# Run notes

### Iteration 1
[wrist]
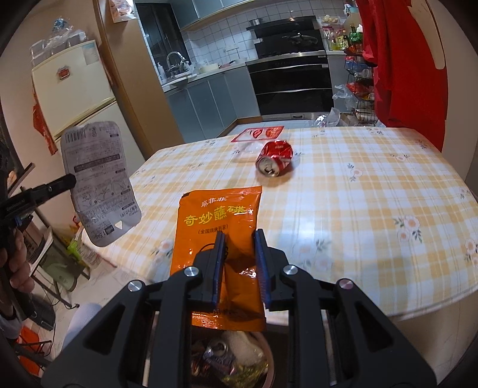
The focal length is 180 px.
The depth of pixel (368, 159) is 0.4 metres.

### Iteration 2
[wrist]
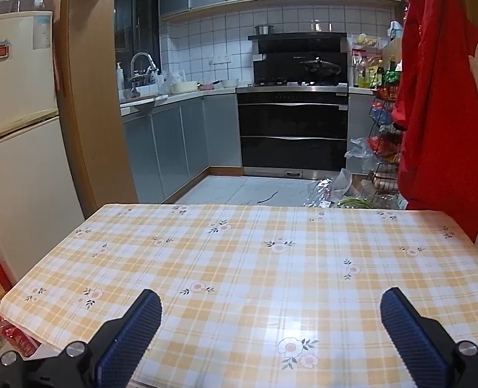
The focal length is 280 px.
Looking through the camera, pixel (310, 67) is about 2.0 metres away.
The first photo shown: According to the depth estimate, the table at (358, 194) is 0.3 metres from the camera.
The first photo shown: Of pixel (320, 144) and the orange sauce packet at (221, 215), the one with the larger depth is pixel (320, 144).
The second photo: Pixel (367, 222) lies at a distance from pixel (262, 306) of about 0.4 metres.
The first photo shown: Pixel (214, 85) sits 1.8 metres from the camera.
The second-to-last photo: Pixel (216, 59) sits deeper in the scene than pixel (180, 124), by 0.8 metres.
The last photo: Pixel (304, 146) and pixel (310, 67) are 0.7 metres apart.
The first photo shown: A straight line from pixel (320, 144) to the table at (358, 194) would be 0.2 metres long.
